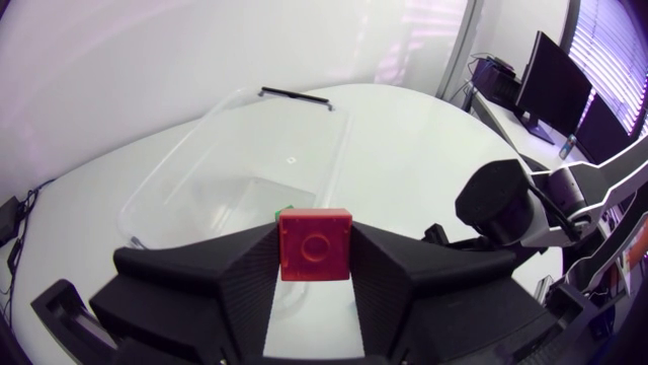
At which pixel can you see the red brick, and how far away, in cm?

(315, 243), 9.7cm

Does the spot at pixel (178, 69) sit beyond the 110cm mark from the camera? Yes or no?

no

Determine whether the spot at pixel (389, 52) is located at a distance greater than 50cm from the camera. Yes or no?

yes

